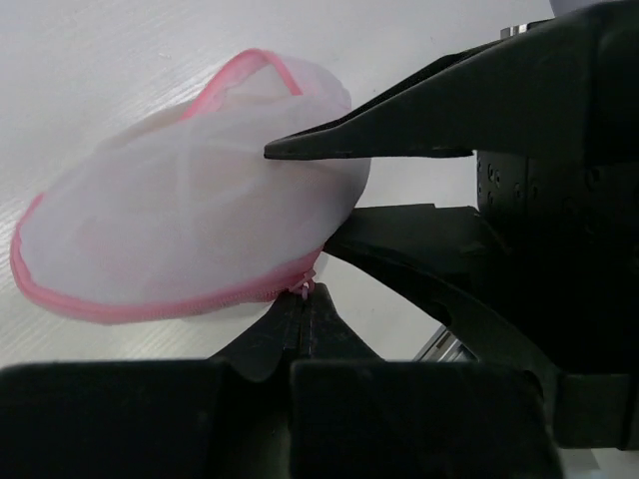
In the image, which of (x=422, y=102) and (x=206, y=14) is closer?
(x=422, y=102)

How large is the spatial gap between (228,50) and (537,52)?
0.901 feet

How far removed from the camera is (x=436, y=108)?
0.286ft

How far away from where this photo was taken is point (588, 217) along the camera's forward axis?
8.2 centimetres

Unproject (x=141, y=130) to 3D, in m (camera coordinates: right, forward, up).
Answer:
(-0.124, 0.265, 0.079)

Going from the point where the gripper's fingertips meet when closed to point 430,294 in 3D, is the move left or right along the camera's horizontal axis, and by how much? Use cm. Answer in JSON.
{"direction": "right", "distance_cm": 3.7}

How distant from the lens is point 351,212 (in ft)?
0.49

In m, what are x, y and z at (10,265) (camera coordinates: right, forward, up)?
(-0.192, 0.237, -0.013)

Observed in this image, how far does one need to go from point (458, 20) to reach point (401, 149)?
0.38 m

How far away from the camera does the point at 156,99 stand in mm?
269

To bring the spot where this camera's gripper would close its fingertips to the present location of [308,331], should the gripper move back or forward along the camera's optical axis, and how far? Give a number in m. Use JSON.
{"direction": "back", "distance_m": 0.056}

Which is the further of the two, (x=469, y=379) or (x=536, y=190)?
(x=536, y=190)

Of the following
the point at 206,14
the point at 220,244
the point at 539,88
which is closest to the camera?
the point at 539,88

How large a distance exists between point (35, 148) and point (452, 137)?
0.852 feet

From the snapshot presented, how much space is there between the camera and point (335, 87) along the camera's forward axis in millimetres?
329

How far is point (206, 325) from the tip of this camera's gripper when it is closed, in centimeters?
17.8

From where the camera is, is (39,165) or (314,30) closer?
(39,165)

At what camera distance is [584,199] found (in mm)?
83

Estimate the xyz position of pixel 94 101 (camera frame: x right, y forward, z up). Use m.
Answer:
(-0.148, 0.252, 0.094)

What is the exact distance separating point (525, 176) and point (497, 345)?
0.05 metres

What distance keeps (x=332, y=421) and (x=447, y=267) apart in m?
0.09

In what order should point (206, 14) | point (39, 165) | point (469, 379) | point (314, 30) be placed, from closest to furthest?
point (469, 379) < point (39, 165) < point (206, 14) < point (314, 30)

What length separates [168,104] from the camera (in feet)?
0.90

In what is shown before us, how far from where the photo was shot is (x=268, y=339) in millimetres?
89

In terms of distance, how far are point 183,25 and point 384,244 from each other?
0.24m

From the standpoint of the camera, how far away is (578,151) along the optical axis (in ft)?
0.20

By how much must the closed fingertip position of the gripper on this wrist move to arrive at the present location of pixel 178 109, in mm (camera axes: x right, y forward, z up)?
(-96, 126, 113)
